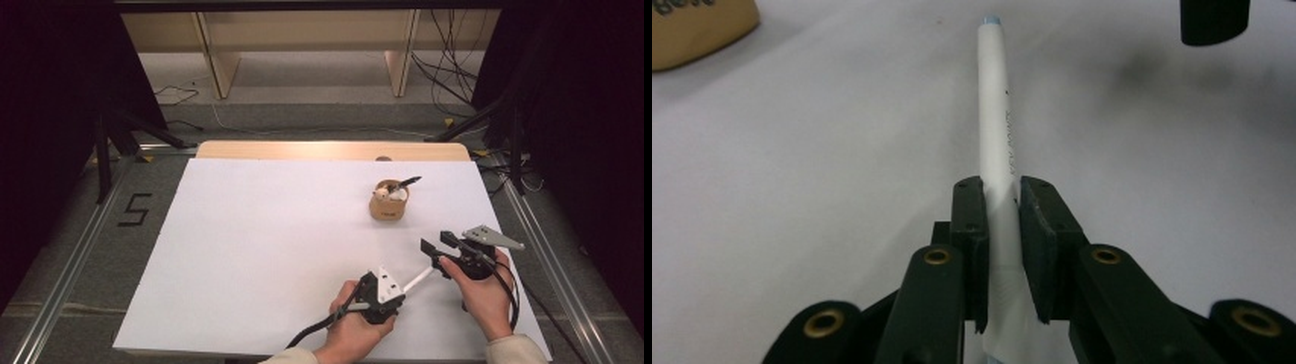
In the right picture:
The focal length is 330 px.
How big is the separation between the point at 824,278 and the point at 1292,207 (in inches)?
7.62

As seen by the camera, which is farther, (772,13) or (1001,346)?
(772,13)

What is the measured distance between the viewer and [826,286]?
0.117 m

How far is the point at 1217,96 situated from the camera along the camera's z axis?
7.10 inches

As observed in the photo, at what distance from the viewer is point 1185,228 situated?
0.133m

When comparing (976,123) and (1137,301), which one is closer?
(1137,301)

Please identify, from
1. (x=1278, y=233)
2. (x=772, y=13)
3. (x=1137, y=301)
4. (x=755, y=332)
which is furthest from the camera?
(x=772, y=13)

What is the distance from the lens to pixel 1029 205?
0.089 m

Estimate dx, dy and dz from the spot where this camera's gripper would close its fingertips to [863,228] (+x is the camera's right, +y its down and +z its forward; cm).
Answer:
(-5.3, 1.1, 1.7)

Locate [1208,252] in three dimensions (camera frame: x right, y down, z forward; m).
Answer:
(0.092, 0.028, 0.128)

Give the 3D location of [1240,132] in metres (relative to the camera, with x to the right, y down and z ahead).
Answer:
(0.135, -0.025, 0.165)

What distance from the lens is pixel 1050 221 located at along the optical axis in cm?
7.7

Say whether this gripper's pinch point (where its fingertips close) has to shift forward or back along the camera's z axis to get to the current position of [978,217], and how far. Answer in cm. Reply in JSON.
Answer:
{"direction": "back", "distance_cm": 3.4}

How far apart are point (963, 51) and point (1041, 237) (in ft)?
0.502

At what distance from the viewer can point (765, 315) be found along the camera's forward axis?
111 millimetres

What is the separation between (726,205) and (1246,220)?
21.5 cm

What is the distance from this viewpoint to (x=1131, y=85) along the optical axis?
18.3 centimetres

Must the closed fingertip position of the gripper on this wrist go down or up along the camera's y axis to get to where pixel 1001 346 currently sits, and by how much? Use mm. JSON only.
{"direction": "down", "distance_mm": 30}

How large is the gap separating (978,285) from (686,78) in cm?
20.5

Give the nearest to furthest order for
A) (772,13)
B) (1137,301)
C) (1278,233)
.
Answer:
(1137,301), (1278,233), (772,13)

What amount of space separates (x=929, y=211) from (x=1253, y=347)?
0.106 m

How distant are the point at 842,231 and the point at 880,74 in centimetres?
9.5

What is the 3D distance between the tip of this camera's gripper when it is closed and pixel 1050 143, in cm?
5.8

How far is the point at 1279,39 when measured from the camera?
21.3 cm

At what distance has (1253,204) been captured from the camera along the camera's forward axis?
0.141m

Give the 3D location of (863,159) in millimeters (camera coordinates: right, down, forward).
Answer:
(-50, -10, 149)

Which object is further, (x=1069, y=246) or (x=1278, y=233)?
(x=1278, y=233)
